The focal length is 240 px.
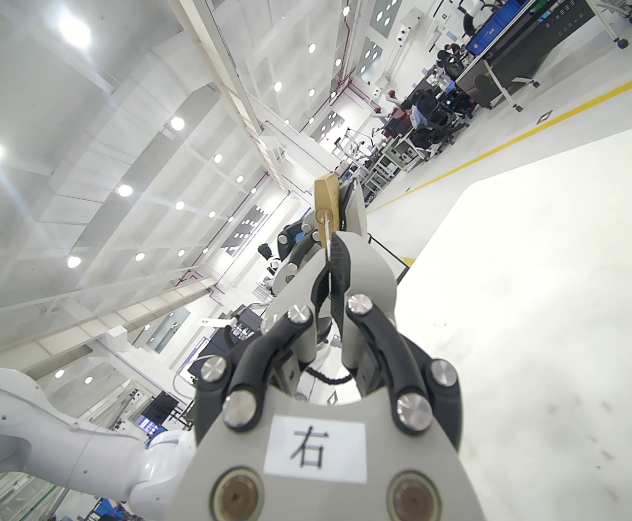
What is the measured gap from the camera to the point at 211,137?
4.297 m

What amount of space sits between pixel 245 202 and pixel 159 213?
2350 mm

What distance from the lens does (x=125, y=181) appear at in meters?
3.301

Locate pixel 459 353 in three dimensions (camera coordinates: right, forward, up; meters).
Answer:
(0.192, 0.301, -0.138)

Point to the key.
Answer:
[327, 242]

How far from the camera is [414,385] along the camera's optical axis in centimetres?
6.2

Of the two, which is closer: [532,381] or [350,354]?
[350,354]

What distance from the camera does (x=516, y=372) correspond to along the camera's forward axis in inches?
8.84

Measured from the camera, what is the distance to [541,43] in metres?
1.797

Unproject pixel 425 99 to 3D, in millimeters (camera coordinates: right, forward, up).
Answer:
(1832, 3764, 2462)

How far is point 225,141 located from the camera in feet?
15.284

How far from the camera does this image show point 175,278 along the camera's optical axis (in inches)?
229.20

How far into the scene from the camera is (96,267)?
12.273ft

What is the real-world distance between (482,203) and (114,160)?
4.010 meters

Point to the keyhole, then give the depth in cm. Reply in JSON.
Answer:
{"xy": [323, 214], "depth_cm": 14.8}

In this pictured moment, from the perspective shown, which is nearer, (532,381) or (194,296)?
(532,381)

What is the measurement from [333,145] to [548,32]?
187.42 inches

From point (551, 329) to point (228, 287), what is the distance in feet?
20.721

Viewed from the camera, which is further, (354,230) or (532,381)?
(532,381)
